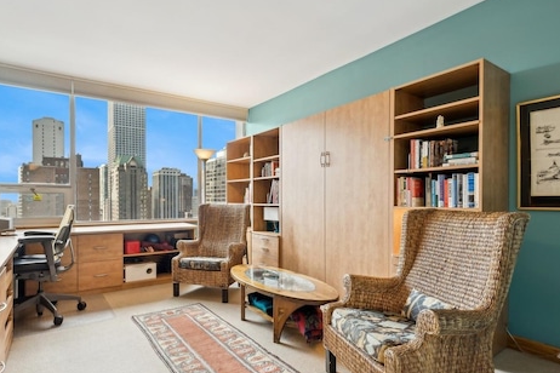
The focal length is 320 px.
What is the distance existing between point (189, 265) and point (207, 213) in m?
0.83

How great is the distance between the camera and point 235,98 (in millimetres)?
5265

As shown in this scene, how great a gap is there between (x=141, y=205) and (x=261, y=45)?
2927 mm

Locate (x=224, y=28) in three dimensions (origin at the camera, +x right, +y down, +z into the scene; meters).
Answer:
(-0.55, -1.51, 3.09)

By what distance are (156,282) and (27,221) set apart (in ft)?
6.03

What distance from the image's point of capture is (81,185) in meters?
4.20

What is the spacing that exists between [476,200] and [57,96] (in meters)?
4.92

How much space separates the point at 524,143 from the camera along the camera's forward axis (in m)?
2.61

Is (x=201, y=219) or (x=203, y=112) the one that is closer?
(x=201, y=219)

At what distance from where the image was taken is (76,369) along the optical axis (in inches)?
76.1

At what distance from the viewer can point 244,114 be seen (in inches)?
227

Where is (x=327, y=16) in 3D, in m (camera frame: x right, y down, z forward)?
(0.40, -1.52, 3.00)

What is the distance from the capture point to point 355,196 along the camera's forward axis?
321 centimetres

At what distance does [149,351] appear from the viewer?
2225mm

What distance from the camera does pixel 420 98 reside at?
3.19m

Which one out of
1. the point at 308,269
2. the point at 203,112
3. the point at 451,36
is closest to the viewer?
the point at 451,36

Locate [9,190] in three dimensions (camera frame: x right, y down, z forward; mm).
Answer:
(-3455, 55, 3689)

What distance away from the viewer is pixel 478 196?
2.42 m

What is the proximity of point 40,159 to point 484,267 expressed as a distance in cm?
487

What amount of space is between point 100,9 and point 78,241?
8.12 feet

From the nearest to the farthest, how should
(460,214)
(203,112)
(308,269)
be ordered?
(460,214)
(308,269)
(203,112)

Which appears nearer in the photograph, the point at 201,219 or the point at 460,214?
the point at 460,214

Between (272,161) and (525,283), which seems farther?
(272,161)
